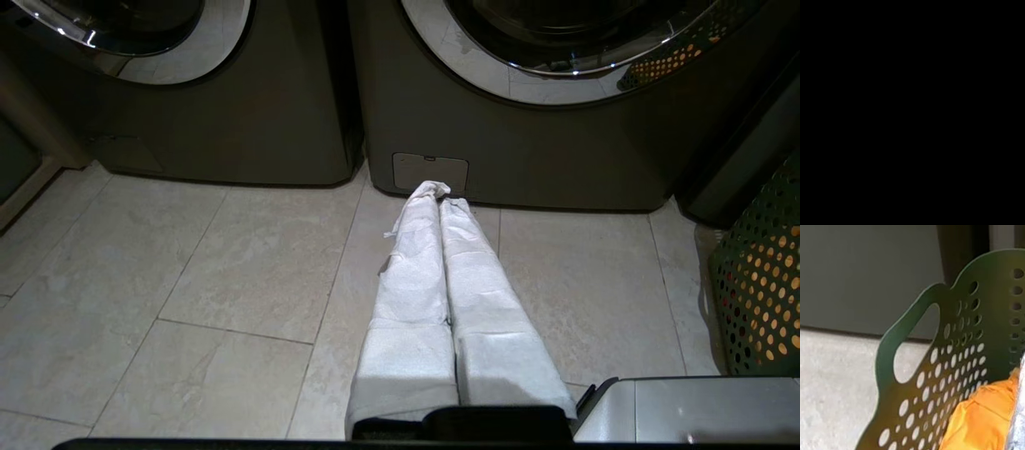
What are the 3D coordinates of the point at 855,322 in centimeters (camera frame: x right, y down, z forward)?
(-9.7, -2.7, 93.2)

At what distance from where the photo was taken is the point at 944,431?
67.1 centimetres

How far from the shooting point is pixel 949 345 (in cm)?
62.3

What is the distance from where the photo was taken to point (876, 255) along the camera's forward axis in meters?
0.78

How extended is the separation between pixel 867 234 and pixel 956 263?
0.14 m

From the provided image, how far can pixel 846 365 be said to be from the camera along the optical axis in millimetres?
936

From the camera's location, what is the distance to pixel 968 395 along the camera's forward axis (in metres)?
0.74

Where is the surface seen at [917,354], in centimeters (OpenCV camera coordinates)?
(1.4, 3.2, 92.2)

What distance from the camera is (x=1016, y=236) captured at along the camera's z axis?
2.122 feet

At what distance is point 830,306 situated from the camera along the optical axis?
3.004 ft

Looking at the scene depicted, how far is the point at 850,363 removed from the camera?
93.7cm

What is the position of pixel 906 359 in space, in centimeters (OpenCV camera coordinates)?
(-0.5, 4.2, 92.4)

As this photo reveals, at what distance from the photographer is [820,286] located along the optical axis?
879mm
